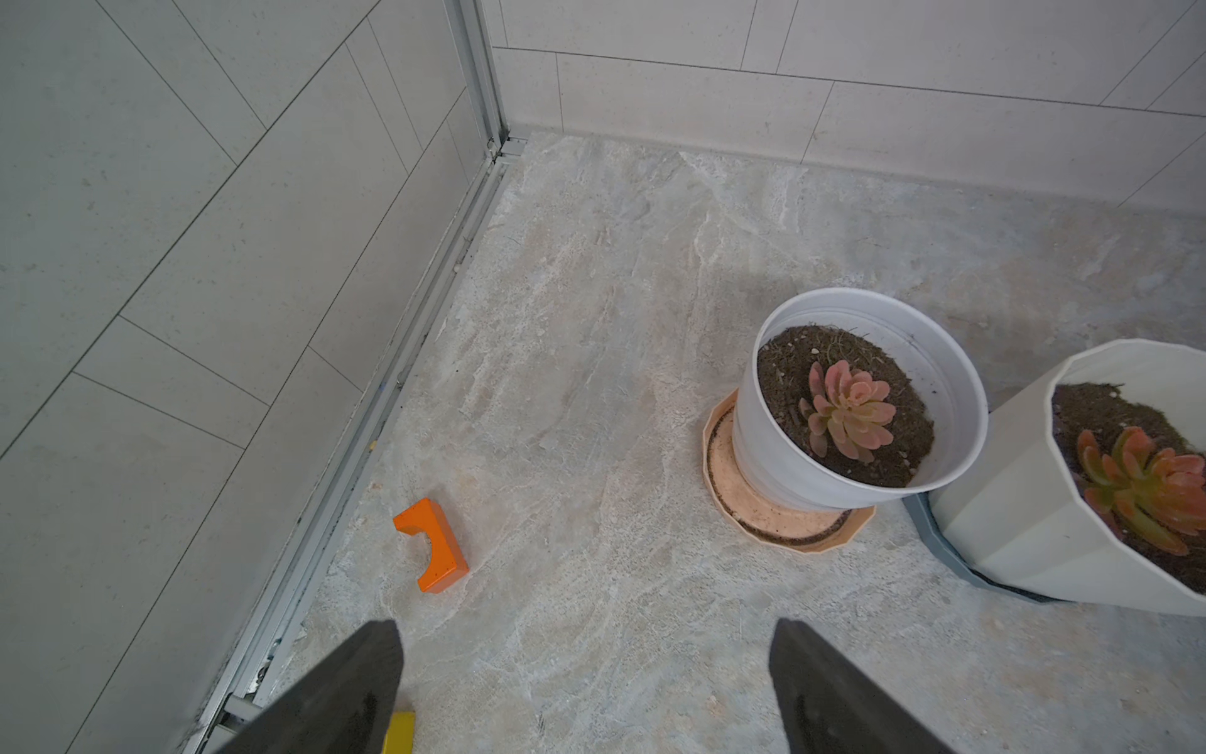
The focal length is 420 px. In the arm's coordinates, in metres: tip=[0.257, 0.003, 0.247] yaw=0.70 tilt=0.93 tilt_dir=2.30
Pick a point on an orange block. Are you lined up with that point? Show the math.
Orange block: pixel (440, 543)
Going straight down, the gripper lands at: (600, 623)
Error right in the picture: about -0.116 m
Error up in the picture: about 0.050 m
Picture right, in the arm's axes = (cos(yaw), sin(yaw)) = (cos(0.70), sin(0.70)) = (0.765, 0.644)
Picture up, in the arm's axes = (-sin(yaw), cos(yaw)) = (-0.644, 0.765)
Move = error right * picture right + error up * picture up = -0.116 * (0.765, 0.644) + 0.050 * (-0.644, 0.765) = (-0.121, -0.036) m
Goal = tip + move = (0.257, 0.003) + (-0.121, -0.036) = (0.136, -0.033) m
Distance to move = sqrt((-0.121)^2 + (-0.036)^2) = 0.126 m
Lined up (within 0.02 m)? 0.126 >= 0.02, so no
